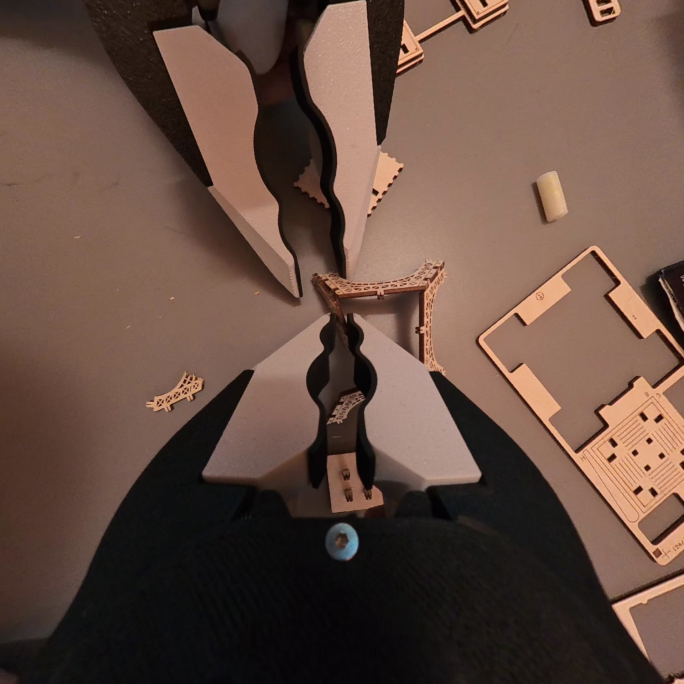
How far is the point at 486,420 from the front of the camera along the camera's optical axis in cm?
7.8

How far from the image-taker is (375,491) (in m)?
0.163

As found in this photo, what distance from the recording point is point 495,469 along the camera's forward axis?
66 mm

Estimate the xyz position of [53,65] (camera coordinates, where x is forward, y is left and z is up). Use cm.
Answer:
(16.8, 16.9, 16.1)

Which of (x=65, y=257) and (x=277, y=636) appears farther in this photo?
(x=65, y=257)

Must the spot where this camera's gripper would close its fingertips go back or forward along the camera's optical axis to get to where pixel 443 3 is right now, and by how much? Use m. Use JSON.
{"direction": "forward", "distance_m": 0.019}

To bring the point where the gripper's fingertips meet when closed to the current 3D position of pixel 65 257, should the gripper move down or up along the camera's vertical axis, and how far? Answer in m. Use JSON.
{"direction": "up", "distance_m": 0.034}

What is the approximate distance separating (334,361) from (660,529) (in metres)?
0.211

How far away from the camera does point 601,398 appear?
0.549ft

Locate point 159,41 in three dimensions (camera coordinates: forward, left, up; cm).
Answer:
(8.4, 5.4, 8.8)

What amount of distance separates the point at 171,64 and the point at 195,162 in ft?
0.083

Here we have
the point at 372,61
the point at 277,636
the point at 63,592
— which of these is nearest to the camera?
the point at 277,636

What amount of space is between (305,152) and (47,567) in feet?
0.909

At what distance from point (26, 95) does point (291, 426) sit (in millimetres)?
255

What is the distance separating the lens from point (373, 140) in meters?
0.116

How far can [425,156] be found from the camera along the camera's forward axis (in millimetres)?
170

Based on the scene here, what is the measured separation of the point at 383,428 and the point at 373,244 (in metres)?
0.123

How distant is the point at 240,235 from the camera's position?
16.7 cm

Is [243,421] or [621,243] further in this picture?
[621,243]

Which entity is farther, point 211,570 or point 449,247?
point 449,247

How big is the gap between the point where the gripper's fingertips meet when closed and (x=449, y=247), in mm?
77

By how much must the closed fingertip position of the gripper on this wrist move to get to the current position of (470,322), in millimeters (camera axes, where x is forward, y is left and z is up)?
(15, -75, -3)

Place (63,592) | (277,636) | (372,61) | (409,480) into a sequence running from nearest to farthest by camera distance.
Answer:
1. (277,636)
2. (409,480)
3. (372,61)
4. (63,592)

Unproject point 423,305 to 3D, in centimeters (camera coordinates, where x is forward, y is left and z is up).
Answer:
(13.7, -3.9, 1.7)

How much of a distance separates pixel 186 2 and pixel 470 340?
0.578 ft

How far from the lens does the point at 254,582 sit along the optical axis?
45 millimetres

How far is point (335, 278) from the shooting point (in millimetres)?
157
